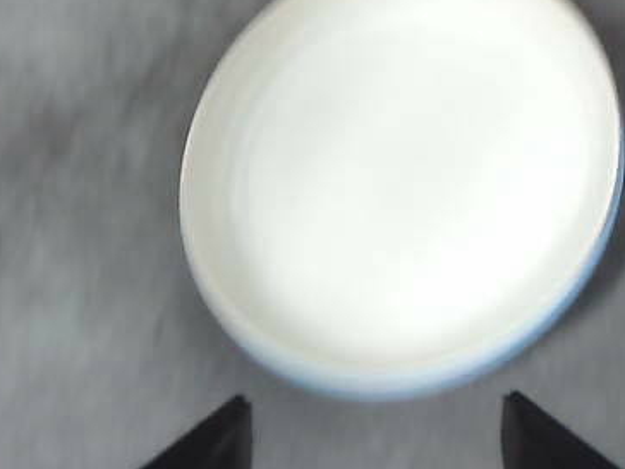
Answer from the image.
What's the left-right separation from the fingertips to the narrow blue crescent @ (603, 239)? About 8.6 centimeters right.
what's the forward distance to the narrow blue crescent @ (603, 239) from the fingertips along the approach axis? Looks like 16.6 centimeters.
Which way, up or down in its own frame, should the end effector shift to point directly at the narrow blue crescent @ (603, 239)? It's down in the gripper's frame.
